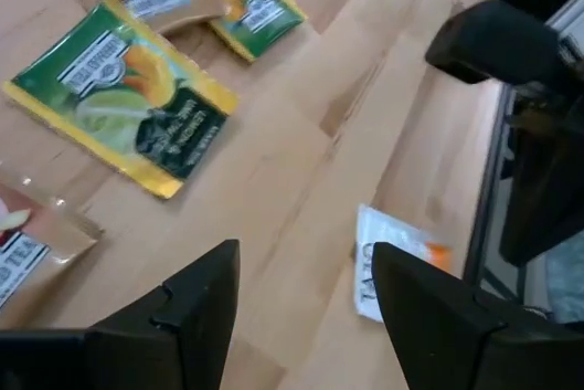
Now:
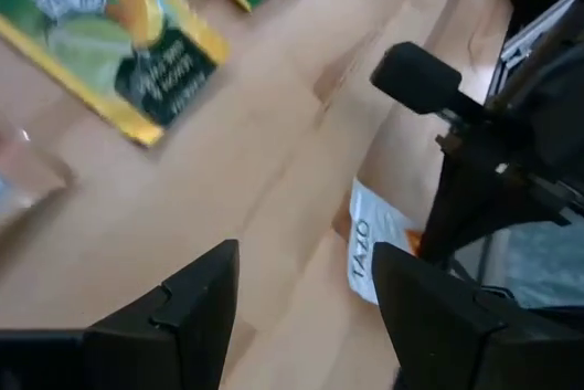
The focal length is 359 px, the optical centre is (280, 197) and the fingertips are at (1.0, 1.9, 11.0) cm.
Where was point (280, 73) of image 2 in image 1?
[288, 115]
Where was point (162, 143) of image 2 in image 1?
[182, 194]
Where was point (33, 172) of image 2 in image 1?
[67, 234]
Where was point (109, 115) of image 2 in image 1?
[132, 174]
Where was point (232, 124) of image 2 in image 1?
[245, 168]
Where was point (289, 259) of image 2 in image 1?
[311, 296]
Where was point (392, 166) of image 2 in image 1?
[409, 188]
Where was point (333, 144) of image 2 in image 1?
[348, 173]
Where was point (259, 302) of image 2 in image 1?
[287, 342]
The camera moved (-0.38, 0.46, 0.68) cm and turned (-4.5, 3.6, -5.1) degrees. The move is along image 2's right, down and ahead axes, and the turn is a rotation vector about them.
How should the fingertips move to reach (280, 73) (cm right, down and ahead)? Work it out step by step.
In image 1: (288, 115)
Lens distortion: small
Without the rotation = (288, 115) rotated by (4.5, -3.6, 5.1) degrees = (274, 85)
Shift in y = 85 - 73 = 12 px
Pixels from centre = 85 - 197 = -112 px
Depth = (focal length * move down - pixels from centre * move ahead) / shift = (359 * 0.46 - (-112) * 0.68) / 12 = (165.14 - (-76.16)) / 12 = 241.3 / 12 = 20.1 cm
Right of the camera = (x - centre x) * depth / focal length = (280 - 280) * 20.1 / 359 = 0.0 cm
Down from the camera = (y - centre y) * depth / focal length = (73 - 197) * 20.1 / 359 = -6.9 cm
Offset = (right, down, depth) - fingertips = (0.0, -6.9, 20.1) - (1.0, 1.9, 11.0) = (-1.0, -8.8, 9.1) cm
Between the fingers? no
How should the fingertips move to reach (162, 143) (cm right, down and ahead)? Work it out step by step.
In image 1: (182, 194)
Lens distortion: small
Without the rotation = (182, 194) rotated by (4.5, -3.6, 5.1) degrees = (159, 155)
Shift in y = 155 - 143 = 12 px
Pixels from centre = 155 - 197 = -42 px
Depth = (focal length * move down - pixels from centre * move ahead) / shift = (359 * 0.46 - (-42) * 0.68) / 12 = (165.14 - (-28.56)) / 12 = 193.7 / 12 = 16.1 cm
Right of the camera = (x - centre x) * depth / focal length = (162 - 280) * 16.1 / 359 = -5.3 cm
Down from the camera = (y - centre y) * depth / focal length = (143 - 197) * 16.1 / 359 = -2.4 cm
Offset = (right, down, depth) - fingertips = (-5.3, -2.4, 16.1) - (1.0, 1.9, 11.0) = (-6.3, -4.3, 5.1) cm
Between the fingers? no
